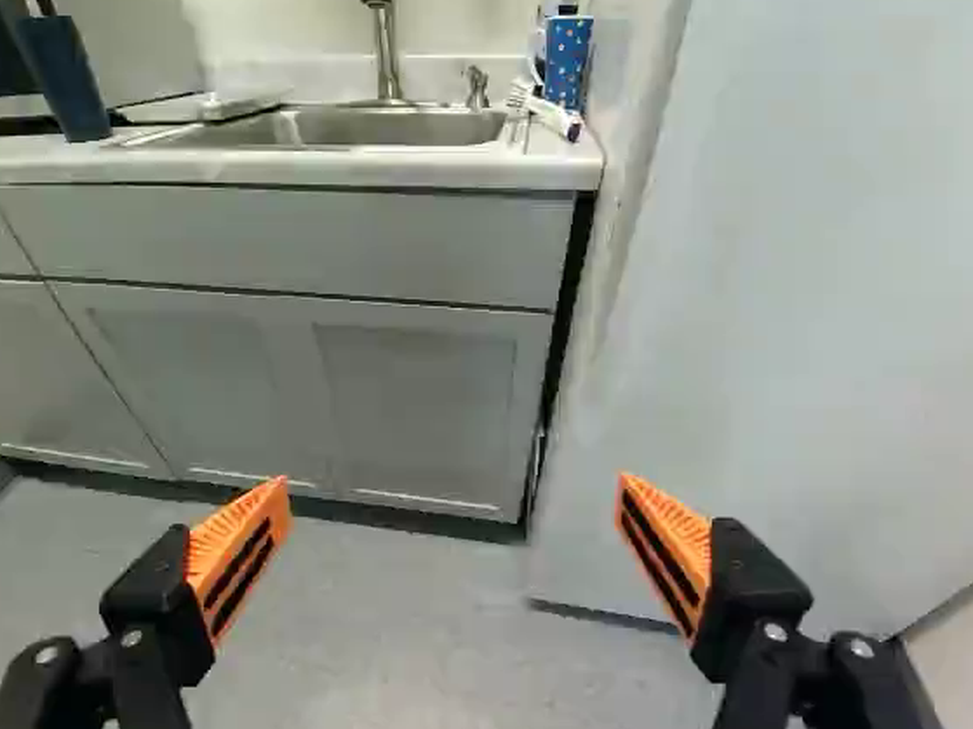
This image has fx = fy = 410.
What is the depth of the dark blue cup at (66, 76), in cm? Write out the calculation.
Actual size: about 8.1 cm
Opposite edges: (38, 87), (91, 68)
Apparent size = sqrt((91 - 38)^2 + (87 - 68)^2) = 56 px
Distance from the camera = focal length * actual size / apparent size = 410 * 8.1 / 56 = 59.3 cm
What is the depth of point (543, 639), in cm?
79.7
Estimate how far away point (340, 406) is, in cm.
82.8
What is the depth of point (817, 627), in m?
0.760
